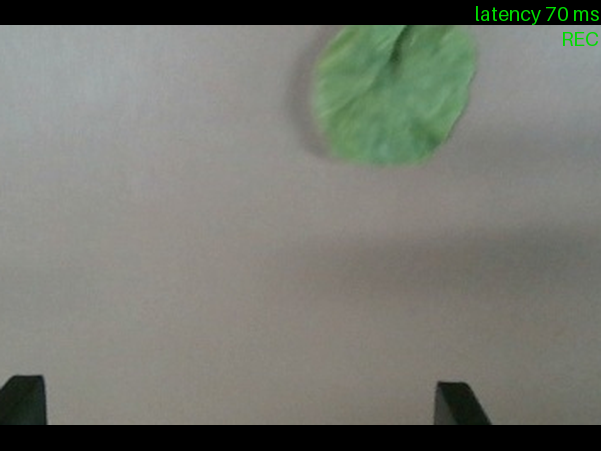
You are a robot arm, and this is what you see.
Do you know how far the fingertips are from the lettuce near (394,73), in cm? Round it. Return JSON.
{"result_cm": 30}

